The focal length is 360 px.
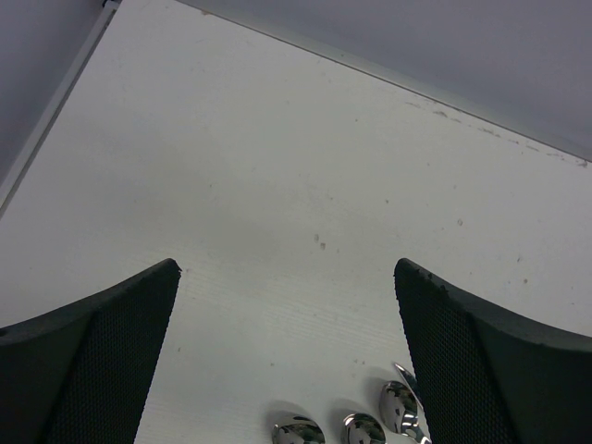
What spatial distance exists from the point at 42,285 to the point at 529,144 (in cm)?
61.0

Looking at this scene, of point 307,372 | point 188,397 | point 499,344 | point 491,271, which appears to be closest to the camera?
point 499,344

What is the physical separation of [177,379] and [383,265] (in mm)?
241

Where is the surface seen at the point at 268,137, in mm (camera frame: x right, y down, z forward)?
(-38, -101, 418)

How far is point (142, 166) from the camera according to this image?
1.239ft

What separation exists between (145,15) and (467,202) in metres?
0.455

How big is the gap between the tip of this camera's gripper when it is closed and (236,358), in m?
0.230

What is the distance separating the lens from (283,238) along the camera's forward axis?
38.9cm

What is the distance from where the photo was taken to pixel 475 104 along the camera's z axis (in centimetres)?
50.1

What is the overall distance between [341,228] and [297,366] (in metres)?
0.153

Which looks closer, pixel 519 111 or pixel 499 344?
pixel 499 344

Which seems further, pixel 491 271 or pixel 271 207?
pixel 491 271

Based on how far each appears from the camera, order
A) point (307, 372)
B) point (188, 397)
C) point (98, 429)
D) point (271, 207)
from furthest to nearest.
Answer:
1. point (271, 207)
2. point (307, 372)
3. point (188, 397)
4. point (98, 429)

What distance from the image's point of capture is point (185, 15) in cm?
43.9

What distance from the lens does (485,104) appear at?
503mm

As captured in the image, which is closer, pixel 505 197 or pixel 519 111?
pixel 505 197

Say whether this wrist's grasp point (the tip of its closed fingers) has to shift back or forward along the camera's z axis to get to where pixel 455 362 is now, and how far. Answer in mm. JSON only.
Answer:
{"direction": "back", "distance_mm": 61}

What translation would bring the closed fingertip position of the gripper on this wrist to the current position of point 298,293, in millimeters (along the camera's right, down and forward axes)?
(4, 47, 228)

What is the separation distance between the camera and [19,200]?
0.343 meters

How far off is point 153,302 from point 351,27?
17.58 inches

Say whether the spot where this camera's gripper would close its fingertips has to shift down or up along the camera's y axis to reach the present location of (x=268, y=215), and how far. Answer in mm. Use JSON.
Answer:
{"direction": "up", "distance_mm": 34}

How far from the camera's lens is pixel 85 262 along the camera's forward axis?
34.1cm

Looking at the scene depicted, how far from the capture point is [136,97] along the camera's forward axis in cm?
39.6

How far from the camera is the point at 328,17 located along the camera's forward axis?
45.0cm

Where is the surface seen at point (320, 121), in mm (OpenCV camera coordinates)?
(23, -125, 438)

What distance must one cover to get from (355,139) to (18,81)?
0.370 metres

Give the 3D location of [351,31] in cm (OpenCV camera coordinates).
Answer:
(6.5, -24.9, 46.2)
